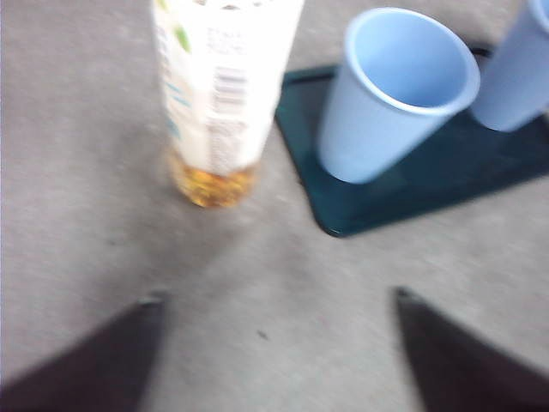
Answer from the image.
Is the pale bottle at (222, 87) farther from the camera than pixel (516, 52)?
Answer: No
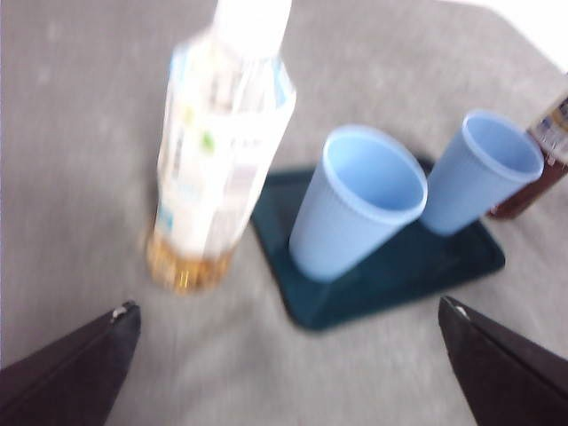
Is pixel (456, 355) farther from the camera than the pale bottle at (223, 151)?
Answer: No
